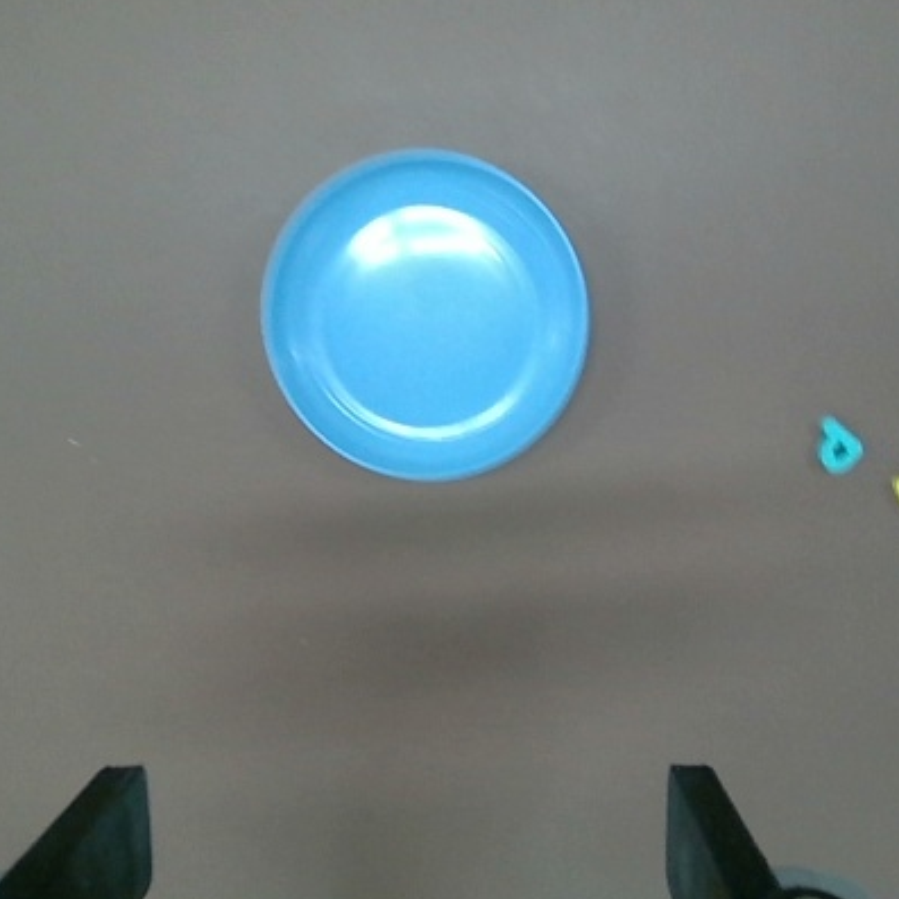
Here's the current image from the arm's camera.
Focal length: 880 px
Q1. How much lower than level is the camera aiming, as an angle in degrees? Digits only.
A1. 80

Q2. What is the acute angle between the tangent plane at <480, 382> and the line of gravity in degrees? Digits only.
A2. 87

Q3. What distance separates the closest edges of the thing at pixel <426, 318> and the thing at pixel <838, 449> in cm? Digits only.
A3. 15.8

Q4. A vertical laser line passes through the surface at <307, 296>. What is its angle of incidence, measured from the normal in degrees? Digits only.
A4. 20

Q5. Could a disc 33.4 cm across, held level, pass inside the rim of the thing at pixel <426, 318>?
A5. No.

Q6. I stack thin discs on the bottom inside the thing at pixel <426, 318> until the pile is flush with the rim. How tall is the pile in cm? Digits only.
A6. 1.9

